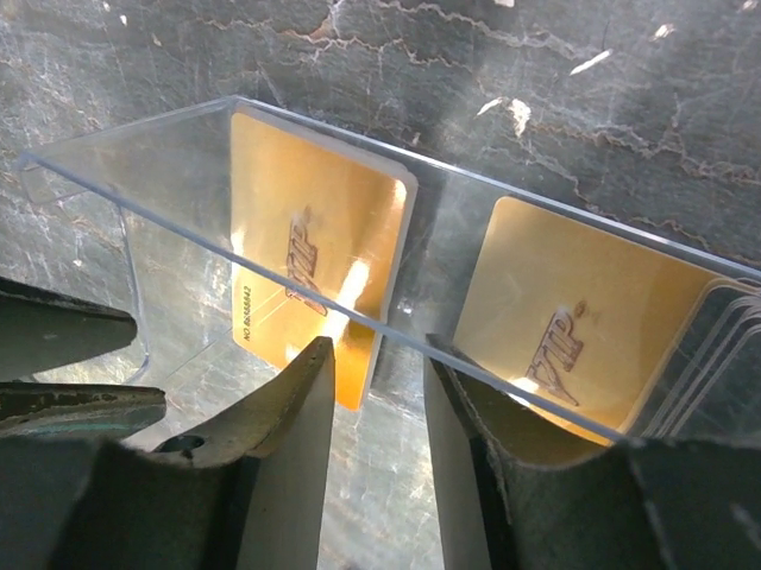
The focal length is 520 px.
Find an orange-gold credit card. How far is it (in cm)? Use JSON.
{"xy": [580, 303], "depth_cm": 12.4}
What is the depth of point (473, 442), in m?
0.07
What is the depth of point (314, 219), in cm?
14.1
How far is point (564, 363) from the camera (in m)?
0.13
